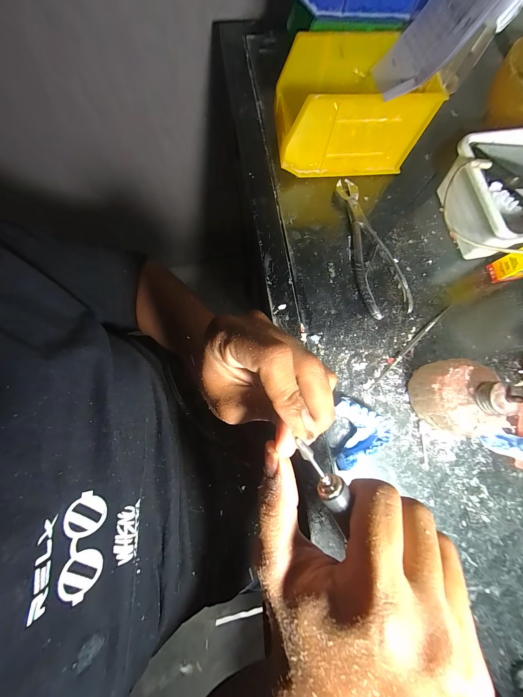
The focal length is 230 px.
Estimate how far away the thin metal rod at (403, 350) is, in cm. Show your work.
Edges: (449, 305), (366, 390)
True size across the view: about 14.1 cm
Size in the image = sqrt((449 - 366)^2 + (390 - 305)^2) = 119 px
Distance = focal length * true size / size in the image = 230 * 14.1 / 119 = 27.3 cm
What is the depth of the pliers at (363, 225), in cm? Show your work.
Edges: (355, 185), (407, 314)
True size across the view: about 18.0 cm
Size in the image = sqrt((407 - 355)^2 + (314 - 185)^2) = 139 px
Distance = focal length * true size / size in the image = 230 * 18.0 / 139 = 29.8 cm
